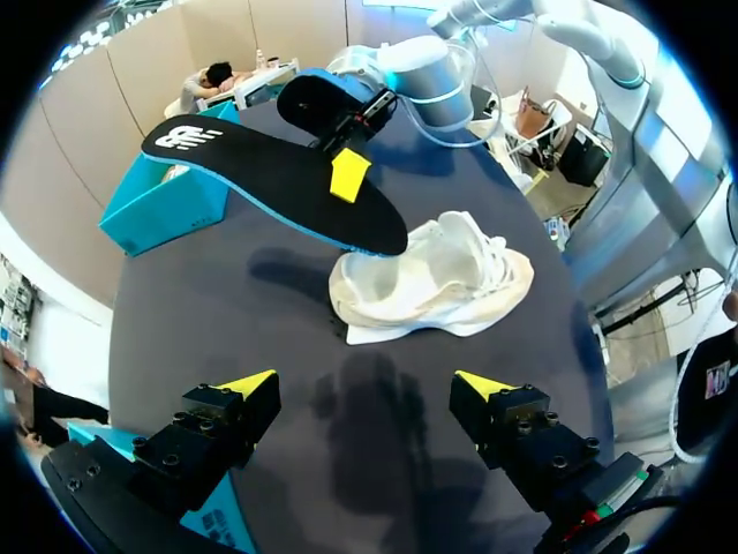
Along the viewing direction, how far away is the spot at pixel column 524, row 311?
Roughly 32.4 centimetres
So how far away from us is the spot at pixel column 264, row 323 in this picture?
Roughly 32.3 centimetres
From where this photo was taken, how far away is the spot at pixel column 292, row 299?
Roughly 34.0 centimetres
At what distance from the camera does the spot at pixel column 409, row 256 appear?
Roughly 28.9 centimetres
Between the spot at pixel column 376, row 172 and the spot at pixel column 288, row 239, which is at greater depth?
The spot at pixel column 376, row 172
For the log: distance between the spot at pixel column 288, row 239 and the spot at pixel column 409, row 256?
Roughly 21.1 centimetres
Looking at this photo, what's the depth of the spot at pixel column 531, row 219?
Roughly 40.8 centimetres
